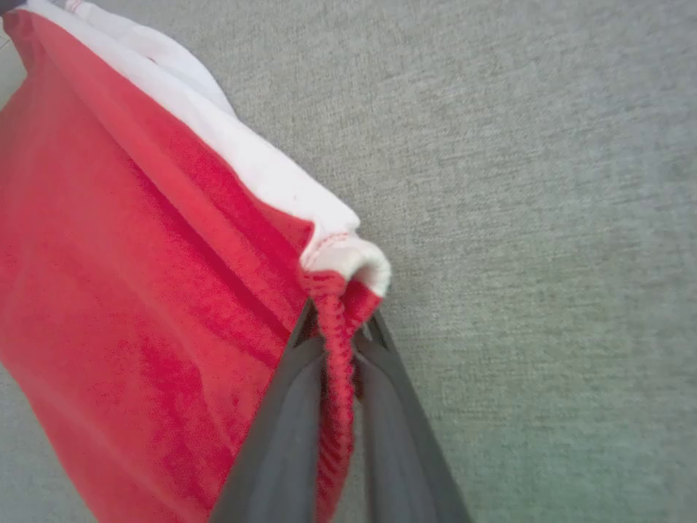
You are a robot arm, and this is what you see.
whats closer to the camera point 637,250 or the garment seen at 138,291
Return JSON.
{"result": "point 637,250"}
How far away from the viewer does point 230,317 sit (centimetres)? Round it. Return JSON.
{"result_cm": 12}
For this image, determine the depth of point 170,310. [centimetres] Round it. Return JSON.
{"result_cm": 13}
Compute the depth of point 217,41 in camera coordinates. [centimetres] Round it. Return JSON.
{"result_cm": 16}
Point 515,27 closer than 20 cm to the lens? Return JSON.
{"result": true}
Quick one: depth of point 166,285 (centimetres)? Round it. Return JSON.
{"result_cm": 13}
